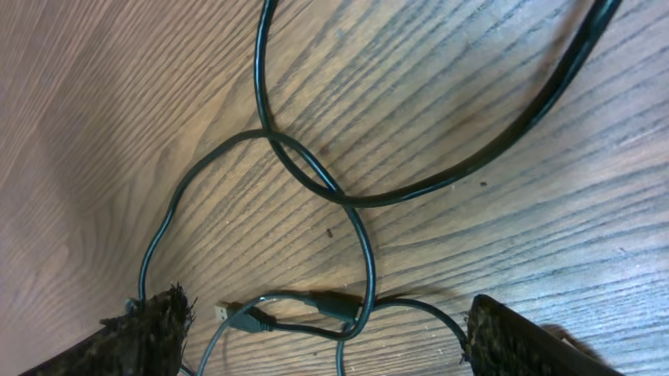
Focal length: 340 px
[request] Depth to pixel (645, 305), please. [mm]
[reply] 137 mm
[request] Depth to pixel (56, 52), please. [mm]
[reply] 245 mm
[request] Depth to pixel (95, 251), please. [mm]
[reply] 294 mm
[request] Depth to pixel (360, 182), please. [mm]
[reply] 174 mm
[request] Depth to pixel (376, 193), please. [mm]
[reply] 172 mm
